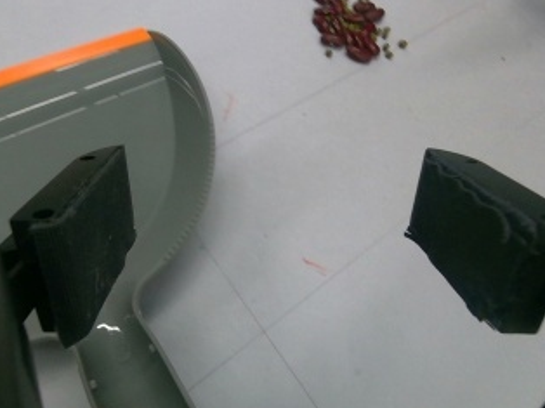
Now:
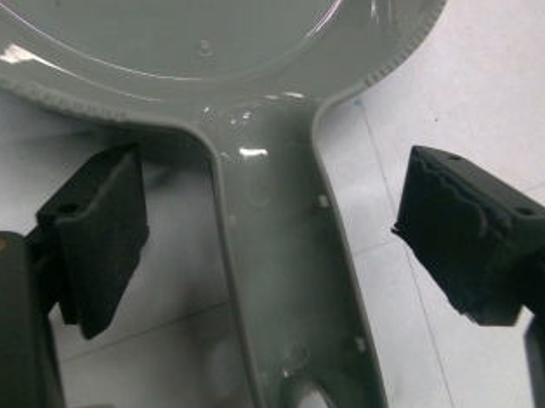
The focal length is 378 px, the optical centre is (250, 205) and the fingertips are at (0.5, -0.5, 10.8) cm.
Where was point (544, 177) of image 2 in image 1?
[356, 251]
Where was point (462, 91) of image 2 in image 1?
[280, 207]
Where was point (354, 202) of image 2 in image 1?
[219, 320]
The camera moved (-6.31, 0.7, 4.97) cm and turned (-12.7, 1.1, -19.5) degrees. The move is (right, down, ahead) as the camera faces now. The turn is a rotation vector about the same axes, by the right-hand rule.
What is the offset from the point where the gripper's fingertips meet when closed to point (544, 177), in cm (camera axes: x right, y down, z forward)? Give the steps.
In image 1: (356, 251)
Lens distortion: small
With the camera's turn undone = (356, 251) rotated by (12.7, -1.1, 19.5) degrees = (340, 200)
Disparity in x = 340 - 544 = -204 px
Pixels from centre = 340 - 250 = 90 px
Depth = (focal length × move right - pixels from centre × move ahead) / disparity = (378 × (-6.31) - 90 × 4.97) / (-204) = (-2385.18 - 447.3) / (-204) = -2832.48 / (-204) = 13.9 cm
Right of the camera = (x - centre x) × depth / focal length = (544 - 250) × 13.9 / 378 = 10.8 cm
Down from the camera = (y - centre y) × depth / focal length = (177 - 205) × 13.9 / 378 = -1.0 cm
Offset = (right, down, depth) - fingertips = (10.8, -1.0, 13.9) - (0.5, -0.5, 10.8) = (10.3, -0.5, 3.1) cm
Between the fingers? no
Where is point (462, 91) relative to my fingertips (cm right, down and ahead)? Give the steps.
In image 1: (280, 207)
Lens distortion: small
With the camera's turn undone = (280, 207) rotated by (12.7, -1.1, 19.5) degrees = (285, 133)
Disparity in x = 285 - 462 = -177 px
Pixels from centre = 285 - 250 = 35 px
Depth = (focal length × move right - pixels from centre × move ahead) / disparity = (378 × (-6.31) - 35 × 4.97) / (-177) = (-2385.18 - 173.95) / (-177) = -2559.13 / (-177) = 14.5 cm
Right of the camera = (x - centre x) × depth / focal length = (462 - 250) × 14.5 / 378 = 8.1 cm
Down from the camera = (y - centre y) × depth / focal length = (91 - 205) × 14.5 / 378 = -4.4 cm
Offset = (right, down, depth) - fingertips = (8.1, -4.4, 14.5) - (0.5, -0.5, 10.8) = (7.6, -3.9, 3.7) cm
Between the fingers? no
